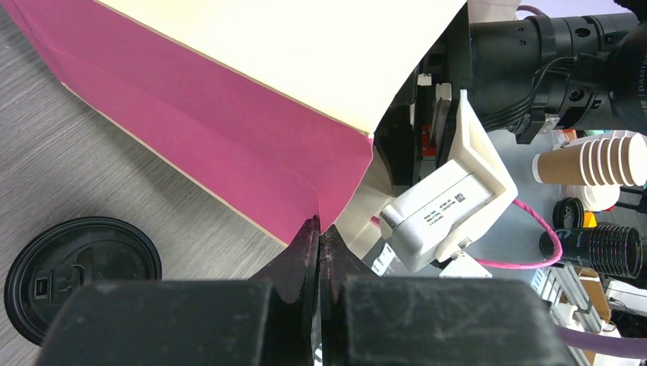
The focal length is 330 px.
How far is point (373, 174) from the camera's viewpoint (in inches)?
8.95

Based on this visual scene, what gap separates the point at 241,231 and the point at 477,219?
26.4 centimetres

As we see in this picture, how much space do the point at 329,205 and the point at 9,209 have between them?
0.883ft

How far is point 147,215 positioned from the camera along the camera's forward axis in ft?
0.98

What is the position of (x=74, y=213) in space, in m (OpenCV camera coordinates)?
(-0.205, 0.024, 0.269)

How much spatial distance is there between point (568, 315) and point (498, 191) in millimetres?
824

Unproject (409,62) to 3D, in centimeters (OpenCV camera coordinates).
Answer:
(2.8, -4.0, 10.7)

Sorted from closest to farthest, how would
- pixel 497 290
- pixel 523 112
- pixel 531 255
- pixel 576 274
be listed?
pixel 497 290 → pixel 523 112 → pixel 531 255 → pixel 576 274

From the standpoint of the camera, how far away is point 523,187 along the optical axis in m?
0.67

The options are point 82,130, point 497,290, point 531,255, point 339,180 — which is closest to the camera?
point 497,290

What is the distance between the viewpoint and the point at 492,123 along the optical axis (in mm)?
174

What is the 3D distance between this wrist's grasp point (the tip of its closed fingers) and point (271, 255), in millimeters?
228

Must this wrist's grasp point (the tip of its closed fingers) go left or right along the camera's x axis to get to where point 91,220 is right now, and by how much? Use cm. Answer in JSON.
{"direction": "left", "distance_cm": 17.3}

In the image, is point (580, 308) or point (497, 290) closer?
point (497, 290)

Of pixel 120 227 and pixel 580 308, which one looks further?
pixel 580 308

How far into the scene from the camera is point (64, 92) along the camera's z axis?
0.881 ft

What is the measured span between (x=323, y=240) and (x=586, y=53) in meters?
0.15

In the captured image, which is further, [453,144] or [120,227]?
[120,227]

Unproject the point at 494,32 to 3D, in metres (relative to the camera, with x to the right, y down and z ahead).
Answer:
(0.084, -0.075, 0.160)

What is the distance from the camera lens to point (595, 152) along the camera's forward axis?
0.60 m

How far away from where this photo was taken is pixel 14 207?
0.817 ft

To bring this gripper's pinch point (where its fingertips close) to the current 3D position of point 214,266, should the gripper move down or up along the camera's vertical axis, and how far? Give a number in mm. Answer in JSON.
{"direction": "down", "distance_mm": 63}

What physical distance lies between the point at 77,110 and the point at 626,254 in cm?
81.2

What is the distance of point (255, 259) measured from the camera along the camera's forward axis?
0.35 meters

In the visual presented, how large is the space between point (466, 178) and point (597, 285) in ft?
2.93

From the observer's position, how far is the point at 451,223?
12.8cm

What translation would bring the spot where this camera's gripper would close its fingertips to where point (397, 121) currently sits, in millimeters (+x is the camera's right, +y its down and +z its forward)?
(54, -62, 78)
